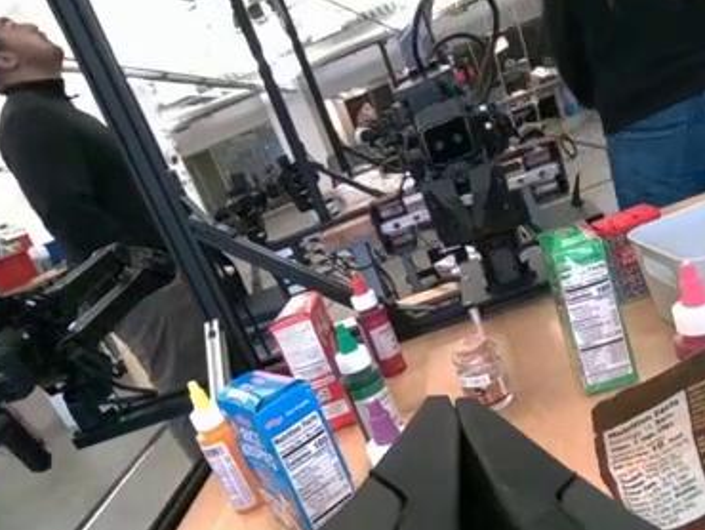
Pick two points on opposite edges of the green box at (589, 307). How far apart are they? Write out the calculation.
Physical size ≈ 4.2 cm
Endpoints: (561, 315), (617, 301)
Size in pixels = sqrt((617 - 561)^2 + (315 - 301)^2) = 58 px
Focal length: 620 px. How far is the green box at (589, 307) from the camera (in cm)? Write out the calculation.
Distance from the camera = focal length * physical size / size in pixels = 620 * 4.2 / 58 = 44.9 cm
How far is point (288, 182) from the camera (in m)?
2.479
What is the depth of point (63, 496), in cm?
315.8
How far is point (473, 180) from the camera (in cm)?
55.1
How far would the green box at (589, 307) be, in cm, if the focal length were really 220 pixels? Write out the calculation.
Distance from the camera = focal length * physical size / size in pixels = 220 * 4.2 / 58 = 15.9 cm
